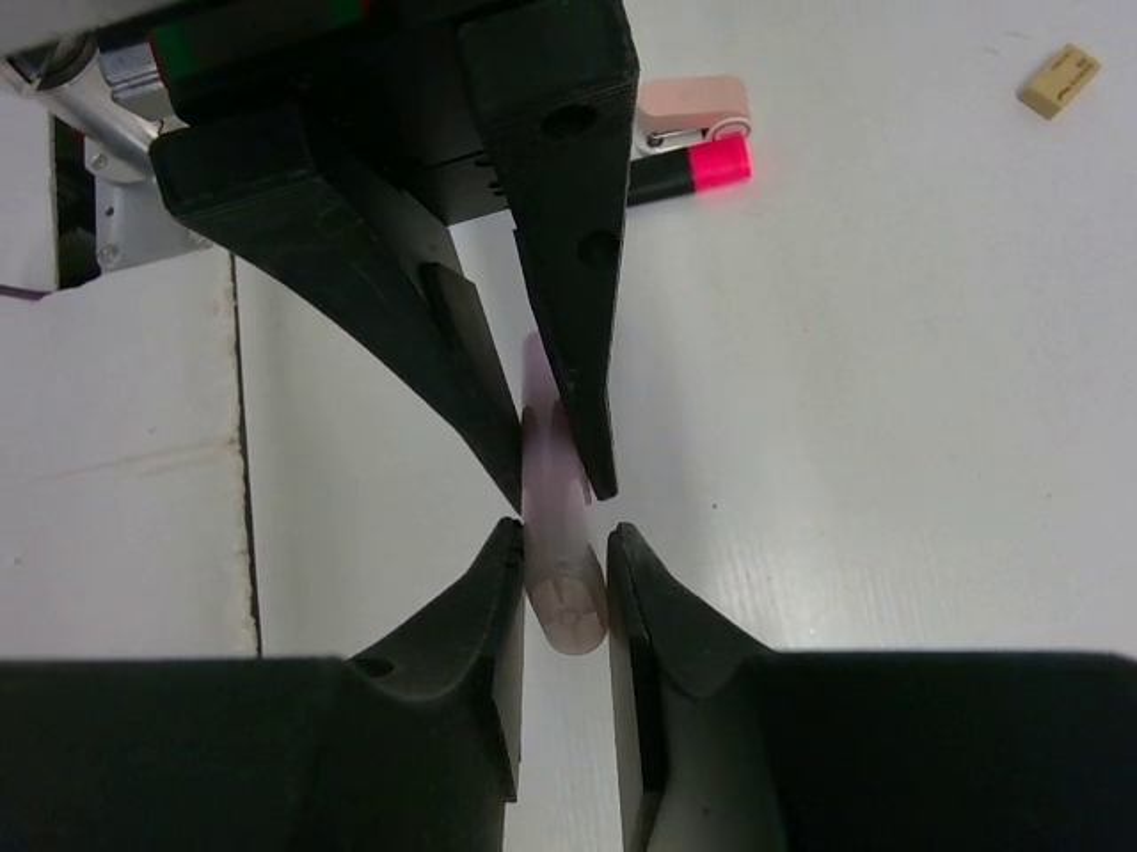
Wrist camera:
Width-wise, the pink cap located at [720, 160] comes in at 1.2 inches.
